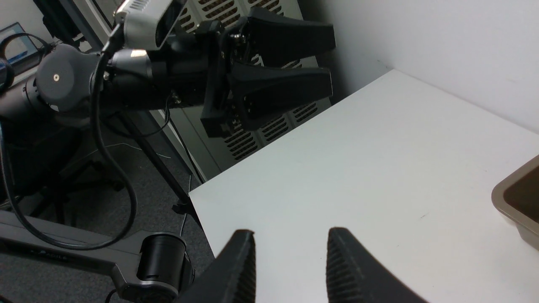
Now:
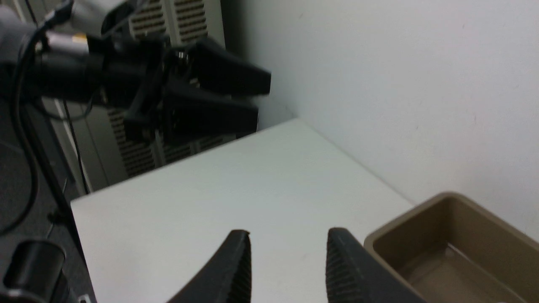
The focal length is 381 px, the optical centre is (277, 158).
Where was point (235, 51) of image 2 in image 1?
[314, 14]
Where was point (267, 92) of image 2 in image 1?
[334, 47]
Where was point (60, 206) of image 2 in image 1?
[181, 198]
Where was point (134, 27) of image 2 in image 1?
[206, 15]
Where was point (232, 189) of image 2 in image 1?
[332, 158]
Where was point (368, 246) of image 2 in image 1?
[497, 198]
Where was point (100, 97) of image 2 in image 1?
moved
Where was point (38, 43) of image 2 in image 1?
moved
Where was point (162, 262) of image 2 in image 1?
[275, 240]
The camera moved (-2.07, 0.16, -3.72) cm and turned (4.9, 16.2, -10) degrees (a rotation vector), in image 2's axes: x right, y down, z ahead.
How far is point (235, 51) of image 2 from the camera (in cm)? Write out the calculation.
In image 1: (314, 14)
Lens distortion: small
With the camera's turn undone = (314, 14) rotated by (-4.9, -16.2, 10) degrees = (228, 49)
Parallax in x = 228 − 235 = -7 px, too small to triangulate
Depth ≈ 130.1 cm
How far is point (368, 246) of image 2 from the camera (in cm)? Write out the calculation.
In image 1: (497, 198)
Lens distortion: small
With the camera's turn undone = (497, 198) rotated by (-4.9, -16.2, 10) degrees = (362, 251)
Parallax in x = 362 − 368 = -6 px, too small to triangulate
Depth ≈ 60.4 cm
